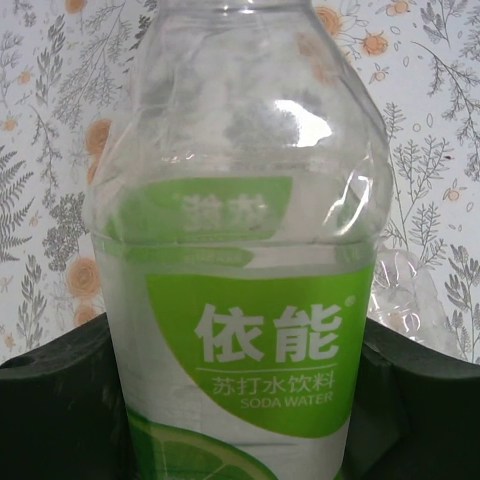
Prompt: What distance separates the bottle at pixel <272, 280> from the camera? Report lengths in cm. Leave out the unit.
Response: 6.4

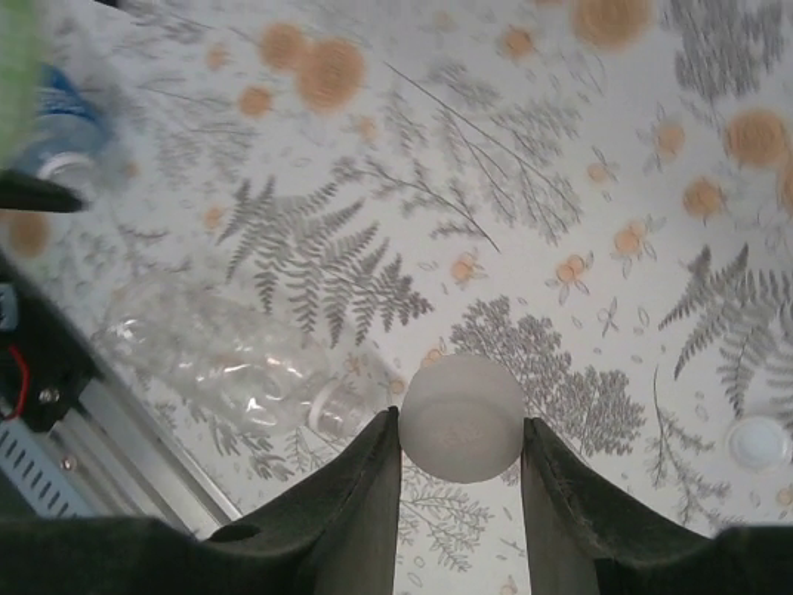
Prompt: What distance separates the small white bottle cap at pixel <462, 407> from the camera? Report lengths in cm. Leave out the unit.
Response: 13.9

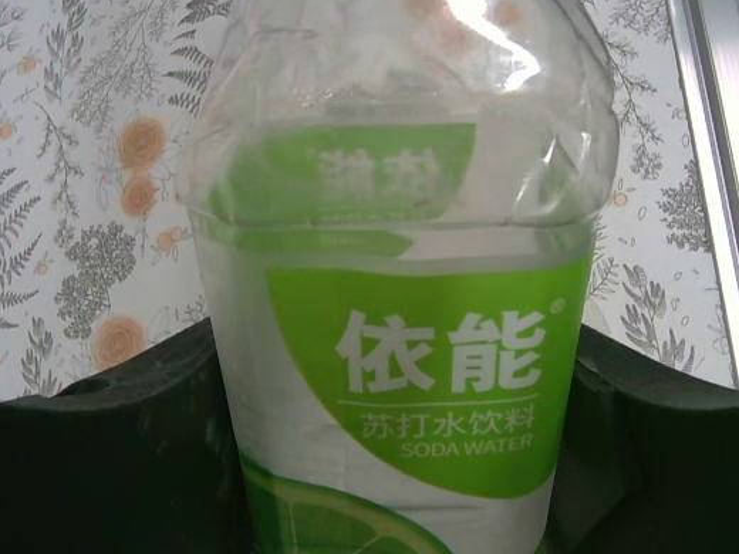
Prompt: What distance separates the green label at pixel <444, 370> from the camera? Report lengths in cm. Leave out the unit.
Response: 6.9

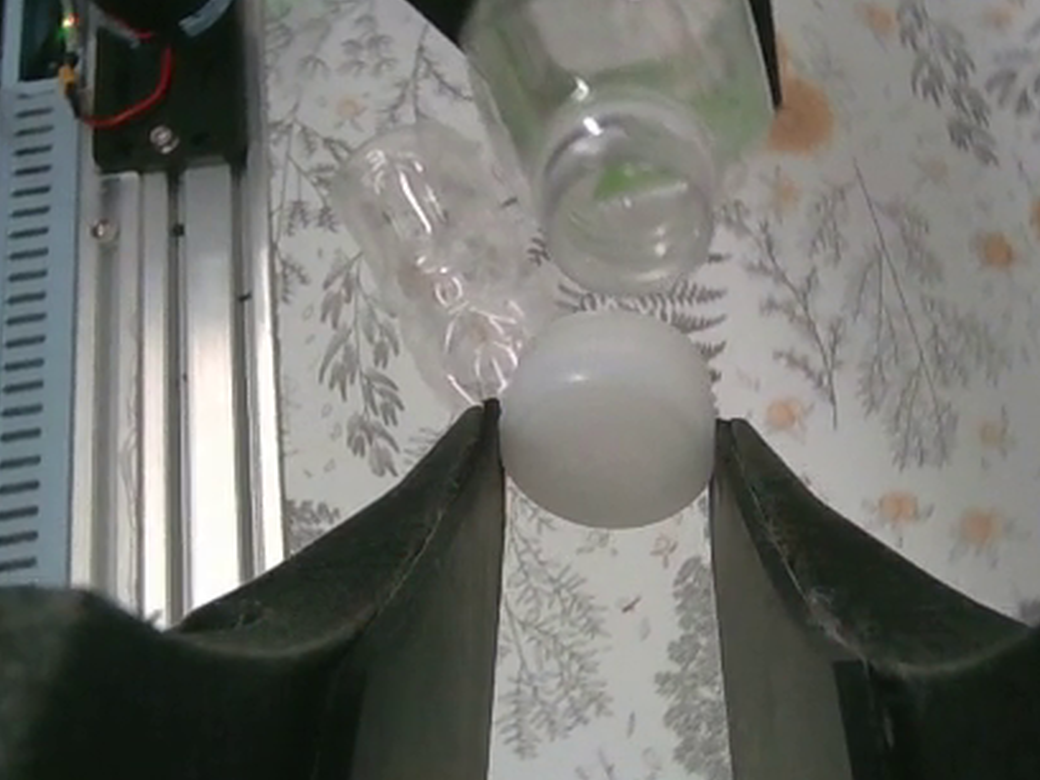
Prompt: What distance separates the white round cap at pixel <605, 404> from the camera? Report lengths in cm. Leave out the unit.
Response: 13.8

